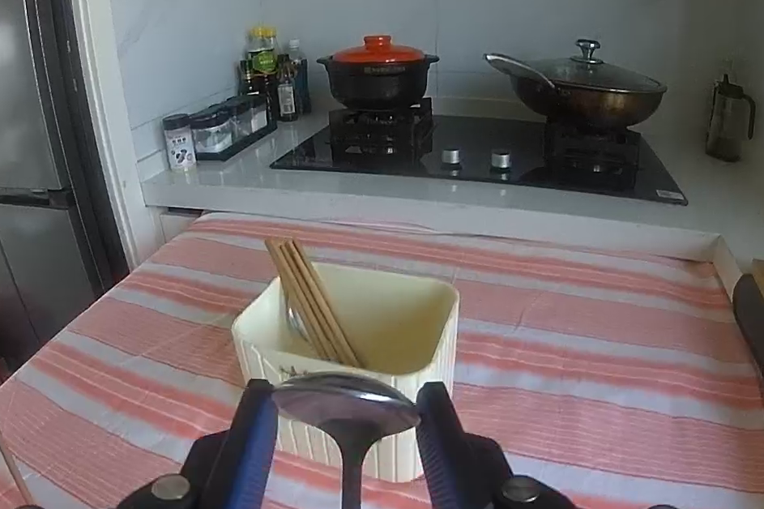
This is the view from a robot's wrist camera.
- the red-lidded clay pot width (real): 20.5 centimetres
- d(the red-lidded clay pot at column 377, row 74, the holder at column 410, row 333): 63.3 centimetres
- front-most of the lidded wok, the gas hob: The lidded wok
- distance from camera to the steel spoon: 11.0 centimetres
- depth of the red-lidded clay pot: 91.1 centimetres
